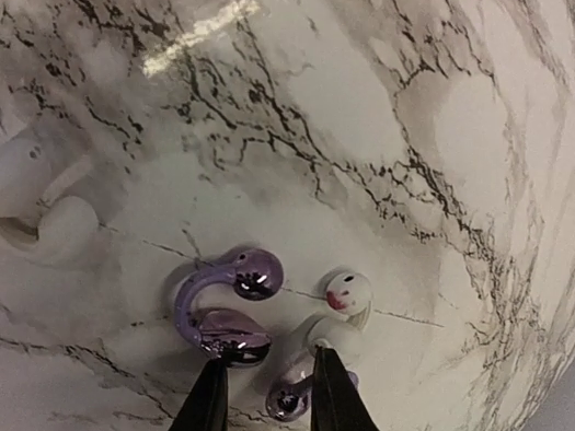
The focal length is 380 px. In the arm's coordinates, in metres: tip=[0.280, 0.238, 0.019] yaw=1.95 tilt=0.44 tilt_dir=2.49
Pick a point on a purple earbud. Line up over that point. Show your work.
Purple earbud: at (288, 397)
Going straight down, the gripper lands at: (257, 374)
Offset right in the picture ≈ 0.011 m
Offset up in the picture ≈ -0.014 m
Picture right, in the arm's axes = (cos(yaw), sin(yaw)) = (cos(1.95), sin(1.95)) = (-0.370, 0.929)
Picture up, in the arm's axes = (-sin(yaw), cos(yaw)) = (-0.929, -0.370)
Move = offset right * picture right + offset up * picture up = 0.011 * (-0.370, 0.929) + (-0.014) * (-0.929, -0.370) = (0.009, 0.015) m
Goal = tip + move = (0.280, 0.238) + (0.009, 0.015) = (0.289, 0.253) m
Distance to move = sqrt(0.009^2 + 0.015^2) = 0.017 m
Lined up already (within 0.02 m)? 0.017 < 0.02, so yes
